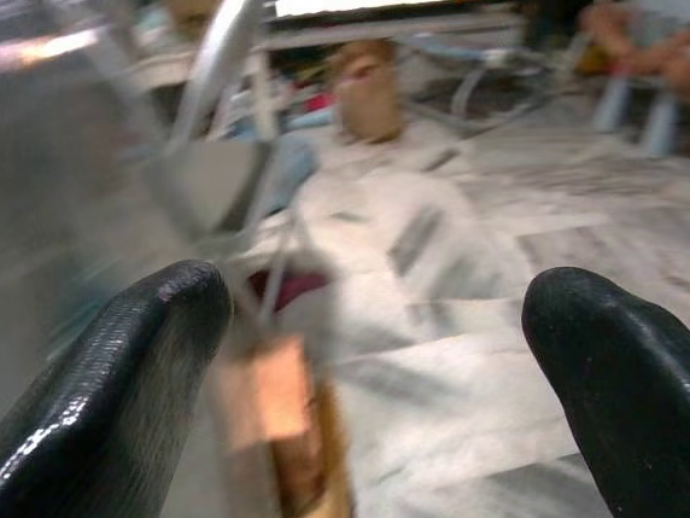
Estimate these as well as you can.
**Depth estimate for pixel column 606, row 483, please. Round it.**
8 cm

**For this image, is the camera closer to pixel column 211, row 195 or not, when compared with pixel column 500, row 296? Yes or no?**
Yes

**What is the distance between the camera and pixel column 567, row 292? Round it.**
9 cm

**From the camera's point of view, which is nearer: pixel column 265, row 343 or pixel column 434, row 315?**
Pixel column 265, row 343

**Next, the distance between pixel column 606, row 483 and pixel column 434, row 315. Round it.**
112 cm

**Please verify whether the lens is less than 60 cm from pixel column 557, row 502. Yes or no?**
No

